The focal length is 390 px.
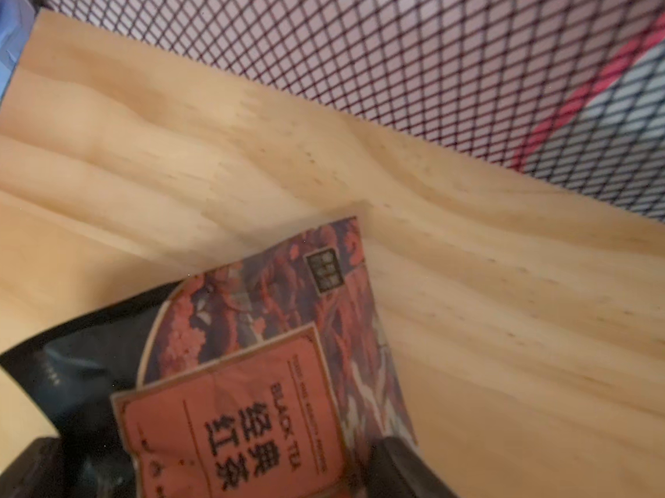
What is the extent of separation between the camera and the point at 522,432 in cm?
11.9

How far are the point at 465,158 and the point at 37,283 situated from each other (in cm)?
12.4

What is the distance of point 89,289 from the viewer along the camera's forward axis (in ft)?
0.306

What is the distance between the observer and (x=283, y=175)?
110 mm

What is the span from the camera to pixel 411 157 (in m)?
0.120

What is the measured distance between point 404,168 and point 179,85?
6.9cm

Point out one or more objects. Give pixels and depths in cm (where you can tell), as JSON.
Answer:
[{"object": "top board", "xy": [228, 132], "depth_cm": 10.8}, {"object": "black-and-red tea bag", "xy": [228, 362]}]

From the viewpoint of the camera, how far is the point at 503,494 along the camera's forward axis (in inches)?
4.55

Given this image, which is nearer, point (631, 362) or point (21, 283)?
point (21, 283)

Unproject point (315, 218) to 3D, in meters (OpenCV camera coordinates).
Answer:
(-0.006, -0.008, 0.111)

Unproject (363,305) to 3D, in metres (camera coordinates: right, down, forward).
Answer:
(0.007, 0.014, 0.109)

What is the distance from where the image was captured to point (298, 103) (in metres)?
0.114

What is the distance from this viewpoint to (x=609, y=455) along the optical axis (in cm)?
12.3

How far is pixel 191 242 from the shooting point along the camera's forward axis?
102 millimetres

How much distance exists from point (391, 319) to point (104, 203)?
8.4cm

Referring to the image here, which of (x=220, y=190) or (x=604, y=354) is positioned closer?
(x=220, y=190)

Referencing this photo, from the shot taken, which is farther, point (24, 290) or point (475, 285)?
point (475, 285)
